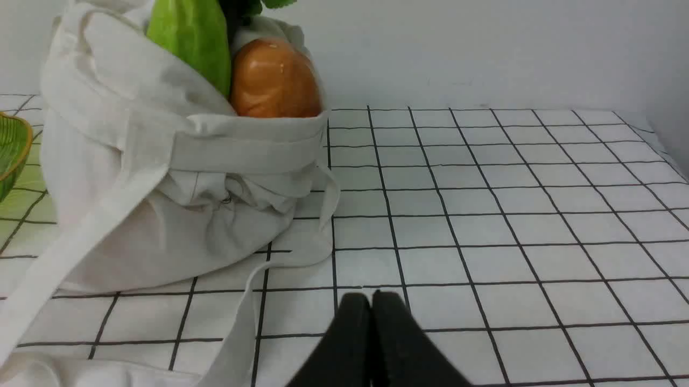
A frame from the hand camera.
The surface at (437,155) is how far from the camera? Use a full sentence. Answer: The distance from the camera to the surface at (437,155) is 483 mm.
So how far away from us is the surface at (378,61) in this picture? Use a full sentence. Answer: Relative to the camera, the surface at (378,61) sits at a depth of 549 mm.
How far back from the lens is the surface at (209,251)? Use a full sentence. Answer: The picture puts the surface at (209,251) at a depth of 319 mm.
Estimate the extra distance from the camera to the surface at (518,291) compared with the surface at (133,169). Use a full sentence. Answer: Relative to the camera, the surface at (518,291) is deeper than the surface at (133,169) by 78 mm.
From the camera, how far is the surface at (202,298)? Use a full sentence. Answer: From where the picture was taken, the surface at (202,298) is about 322 mm away.
Give me the range from the camera to the surface at (166,301). Use a full sentence. Answer: In camera coordinates, the surface at (166,301) has a depth of 319 mm.
The surface at (437,155) to the surface at (378,61), how far? Use a full sentence. Answer: As the crow flies, the surface at (437,155) to the surface at (378,61) is 141 mm.
Can you measure the surface at (209,251) to the surface at (202,298)? Reply in plain English. Answer: Straight-line distance, the surface at (209,251) to the surface at (202,298): 31 mm.
